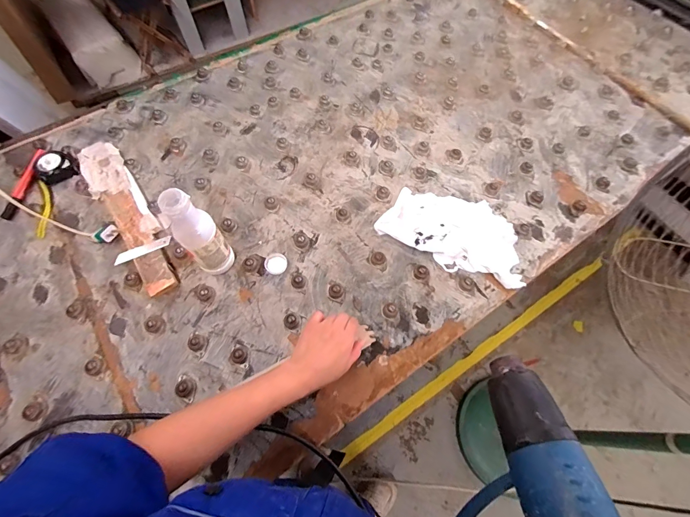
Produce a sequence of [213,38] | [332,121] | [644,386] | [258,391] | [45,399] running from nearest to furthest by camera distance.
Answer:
[258,391]
[45,399]
[332,121]
[644,386]
[213,38]

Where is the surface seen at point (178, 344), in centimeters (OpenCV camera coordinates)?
(-27.0, 14.0, 56.4)

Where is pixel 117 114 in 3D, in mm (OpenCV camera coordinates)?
(-506, -319, 770)

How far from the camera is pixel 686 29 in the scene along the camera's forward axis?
2.786 feet

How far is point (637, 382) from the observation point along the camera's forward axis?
1.12 m

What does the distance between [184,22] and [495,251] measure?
1.75m

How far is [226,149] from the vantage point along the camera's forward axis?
0.72 meters

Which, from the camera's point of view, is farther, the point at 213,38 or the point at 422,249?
the point at 213,38

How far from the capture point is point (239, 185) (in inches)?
27.22

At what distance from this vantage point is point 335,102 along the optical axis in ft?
2.56

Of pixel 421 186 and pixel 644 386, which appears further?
pixel 644 386

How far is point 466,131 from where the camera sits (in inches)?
29.54

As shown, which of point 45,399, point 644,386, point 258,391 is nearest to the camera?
point 258,391

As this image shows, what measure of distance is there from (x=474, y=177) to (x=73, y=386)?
0.79 metres

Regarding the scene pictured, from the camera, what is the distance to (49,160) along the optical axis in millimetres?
685

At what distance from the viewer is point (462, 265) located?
618mm

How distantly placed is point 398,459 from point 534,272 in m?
0.82

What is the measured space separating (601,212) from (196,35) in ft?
5.88

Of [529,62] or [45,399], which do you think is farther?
[529,62]

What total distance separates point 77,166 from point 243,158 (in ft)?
1.08

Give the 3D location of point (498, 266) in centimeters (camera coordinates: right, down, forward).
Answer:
(27.0, 1.5, 61.1)

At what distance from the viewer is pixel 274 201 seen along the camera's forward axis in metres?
0.67

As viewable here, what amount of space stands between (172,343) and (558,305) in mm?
1285
